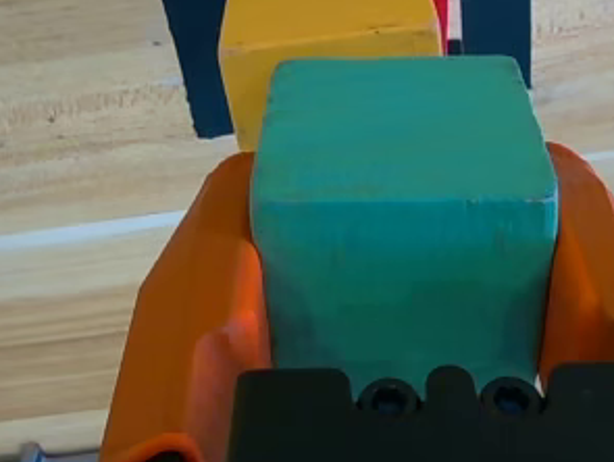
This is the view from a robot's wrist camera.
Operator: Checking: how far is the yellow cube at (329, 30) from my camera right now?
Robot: Around 14.5 centimeters.
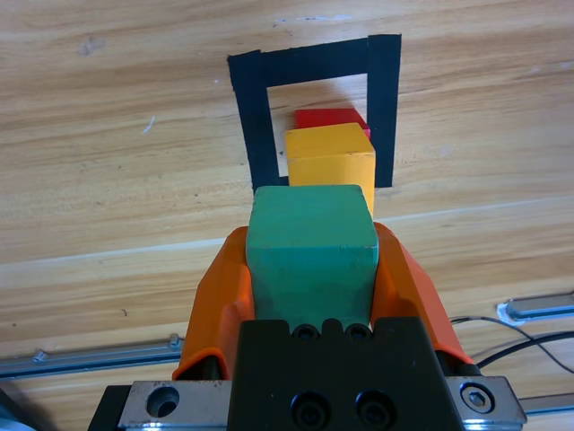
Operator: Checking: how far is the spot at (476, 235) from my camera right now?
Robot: Around 29.1 centimeters.
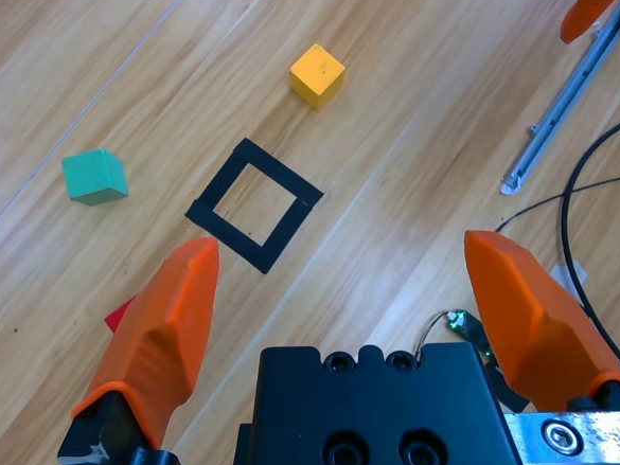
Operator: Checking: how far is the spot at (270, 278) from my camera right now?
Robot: Around 42.0 centimeters.
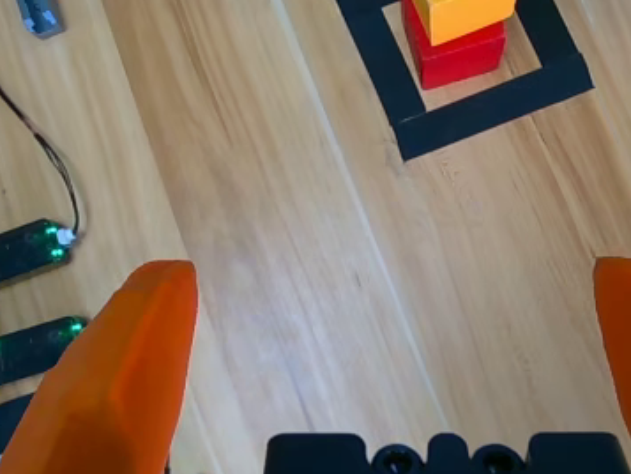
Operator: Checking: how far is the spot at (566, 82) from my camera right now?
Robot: Around 33.9 centimeters.
